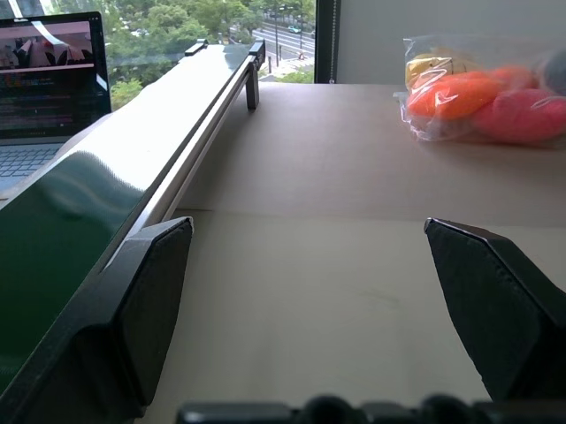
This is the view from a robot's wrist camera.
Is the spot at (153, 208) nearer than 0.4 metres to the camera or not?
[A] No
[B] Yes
B
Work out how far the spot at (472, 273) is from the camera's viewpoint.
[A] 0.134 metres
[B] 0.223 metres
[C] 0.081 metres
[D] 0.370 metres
C
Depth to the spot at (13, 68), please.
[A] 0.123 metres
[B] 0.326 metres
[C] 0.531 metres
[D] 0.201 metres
C
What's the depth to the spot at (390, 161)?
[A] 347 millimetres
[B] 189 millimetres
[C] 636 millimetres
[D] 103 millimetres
A
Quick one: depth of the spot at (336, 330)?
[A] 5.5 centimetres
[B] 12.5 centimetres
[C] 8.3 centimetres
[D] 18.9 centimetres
D
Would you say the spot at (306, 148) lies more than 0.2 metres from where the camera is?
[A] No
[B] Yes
B
